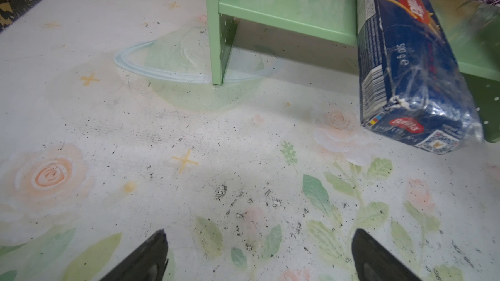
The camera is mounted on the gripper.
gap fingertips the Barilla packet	130 millimetres
